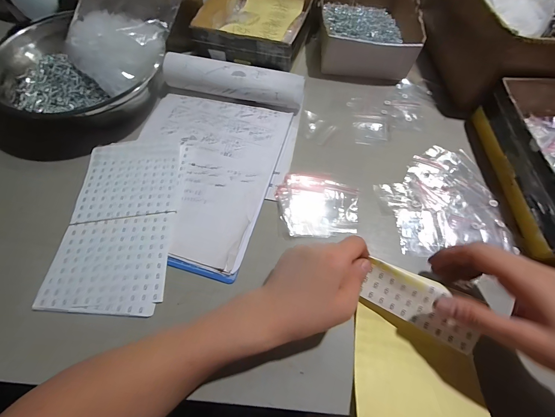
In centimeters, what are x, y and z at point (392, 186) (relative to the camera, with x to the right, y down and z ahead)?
(16.3, -3.1, 38.5)

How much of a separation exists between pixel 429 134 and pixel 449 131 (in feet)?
0.113

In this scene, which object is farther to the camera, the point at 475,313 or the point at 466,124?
the point at 466,124

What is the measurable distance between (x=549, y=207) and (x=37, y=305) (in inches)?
23.20

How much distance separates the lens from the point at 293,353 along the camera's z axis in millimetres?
284

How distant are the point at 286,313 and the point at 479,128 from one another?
42.2cm

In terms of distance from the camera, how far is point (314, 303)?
0.244m

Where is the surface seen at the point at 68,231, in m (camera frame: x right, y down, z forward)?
(-0.256, 0.028, 0.333)

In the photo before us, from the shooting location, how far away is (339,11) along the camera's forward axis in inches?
21.71

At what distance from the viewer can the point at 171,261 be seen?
31.9 centimetres

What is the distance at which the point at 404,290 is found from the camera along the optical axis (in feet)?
0.932

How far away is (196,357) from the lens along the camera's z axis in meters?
0.228

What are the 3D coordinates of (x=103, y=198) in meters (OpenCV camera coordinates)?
(-0.224, -0.012, 0.350)

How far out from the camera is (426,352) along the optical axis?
0.286m

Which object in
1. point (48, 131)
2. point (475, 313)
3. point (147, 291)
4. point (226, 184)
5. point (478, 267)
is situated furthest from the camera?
point (48, 131)

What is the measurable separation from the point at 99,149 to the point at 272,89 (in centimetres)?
26.3

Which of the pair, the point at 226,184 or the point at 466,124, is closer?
the point at 226,184

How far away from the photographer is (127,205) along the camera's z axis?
34.6cm

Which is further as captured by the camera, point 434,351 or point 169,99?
point 169,99

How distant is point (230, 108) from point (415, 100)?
317 millimetres

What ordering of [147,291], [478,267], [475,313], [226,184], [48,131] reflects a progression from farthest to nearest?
[48,131], [226,184], [147,291], [478,267], [475,313]

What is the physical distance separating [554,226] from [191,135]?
0.476 metres

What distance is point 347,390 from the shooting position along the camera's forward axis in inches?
10.63
